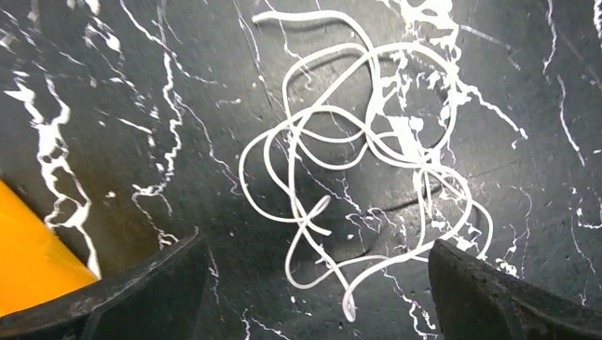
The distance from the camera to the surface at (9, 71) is twenty-two centimetres.
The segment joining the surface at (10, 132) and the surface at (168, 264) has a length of eighteen centimetres.
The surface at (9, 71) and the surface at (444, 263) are twenty-four centimetres apart.
